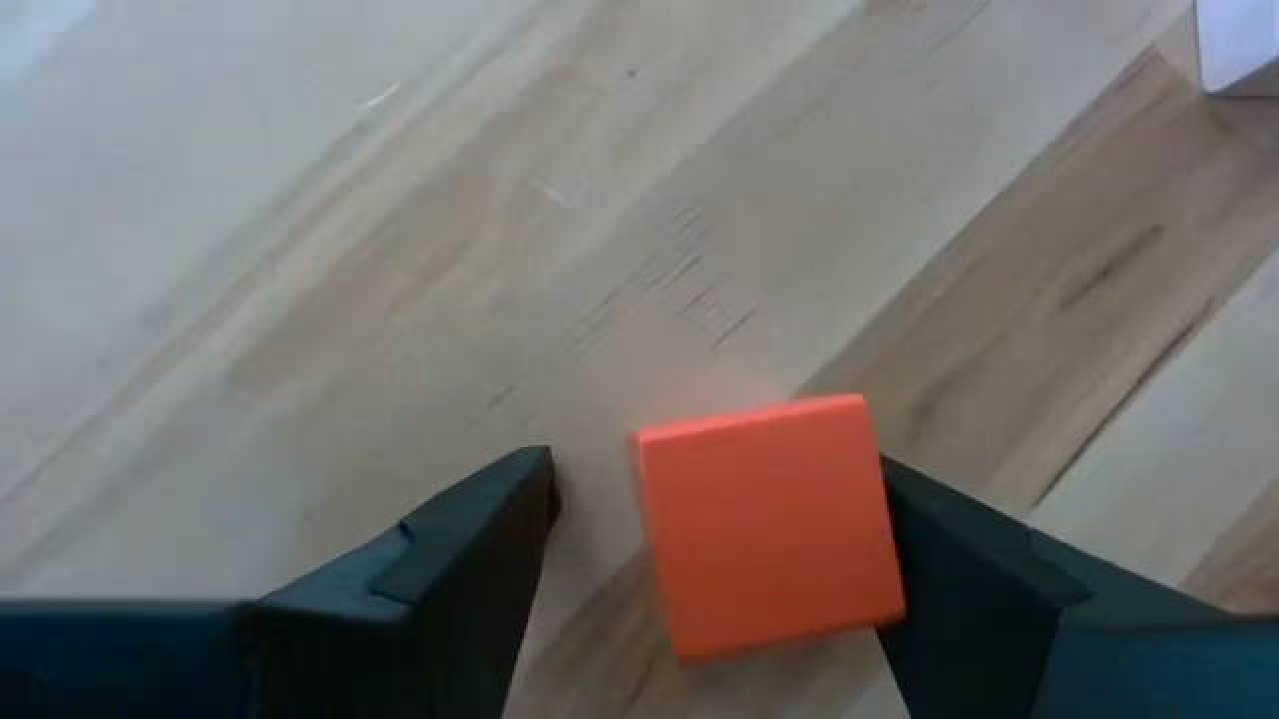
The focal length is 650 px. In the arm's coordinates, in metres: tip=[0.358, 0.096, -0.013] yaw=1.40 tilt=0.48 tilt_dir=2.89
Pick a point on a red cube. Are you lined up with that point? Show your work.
Red cube: pixel (766, 522)
Spot straight below the gripper: (703, 478)
Error right in the picture ≈ 0.004 m
Error up in the picture ≈ -0.004 m
Picture right, in the arm's axes = (cos(yaw), sin(yaw)) = (cos(1.40), sin(1.40)) = (0.170, 0.985)
Picture up, in the arm's axes = (-sin(yaw), cos(yaw)) = (-0.985, 0.170)
Move = error right × picture right + error up × picture up = 0.004 × (0.170, 0.985) + (-0.004) × (-0.985, 0.170) = (0.005, 0.003) m
Target = tip + move = (0.358, 0.096) + (0.005, 0.003) = (0.363, 0.099) m
Distance to move = √(0.005² + 0.003²) = 0.006 m
Lined up (within 0.02 m)? 0.006 < 0.02, so yes
